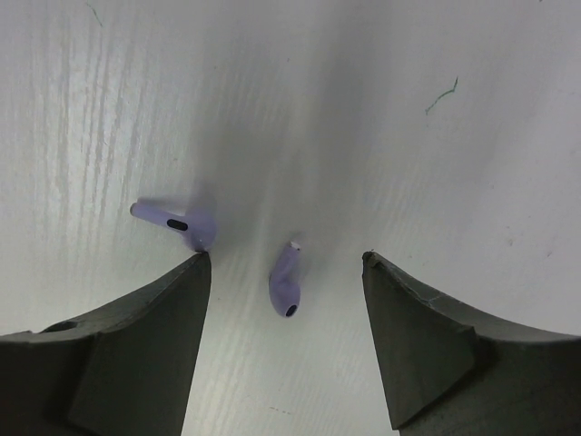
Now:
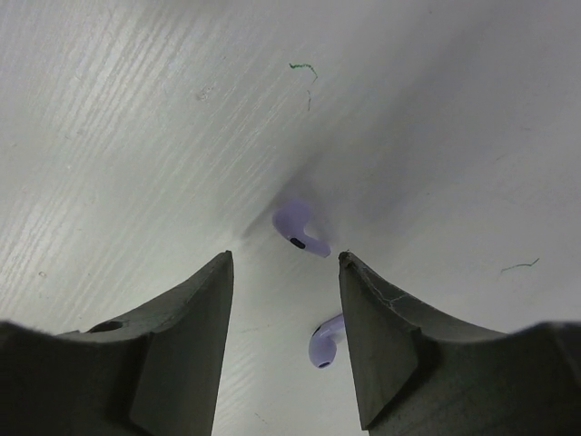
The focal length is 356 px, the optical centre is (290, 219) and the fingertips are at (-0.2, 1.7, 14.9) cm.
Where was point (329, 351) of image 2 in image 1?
[291, 294]
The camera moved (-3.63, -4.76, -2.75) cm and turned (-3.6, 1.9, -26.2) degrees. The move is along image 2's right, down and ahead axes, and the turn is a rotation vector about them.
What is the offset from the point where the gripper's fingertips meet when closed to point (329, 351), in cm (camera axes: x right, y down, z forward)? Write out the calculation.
In image 1: (291, 294)
Lens distortion: small
Corrected for the turn = (291, 294) rotated by (3.6, -1.9, 26.2) degrees = (252, 262)
Disparity in y = 262 - 351 = -89 px
Pixels from centre = 262 - 219 = 43 px
Depth = (focal length * move down - pixels from centre * move ahead) / disparity = (356 * (-4.76) - 43 * (-2.75)) / (-89) = (-1694.56 - (-118.25)) / (-89) = -1576.31 / (-89) = 17.7 cm
Right of the camera = (x - centre x) * depth / focal length = (329 - 290) * 17.7 / 356 = 1.9 cm
Down from the camera = (y - centre y) * depth / focal length = (351 - 219) * 17.7 / 356 = 6.6 cm
Offset = (right, down, depth) - fingertips = (1.9, 6.6, 17.7) - (-0.2, 1.7, 14.9) = (2.1, 4.9, 2.8) cm
Between the fingers? no
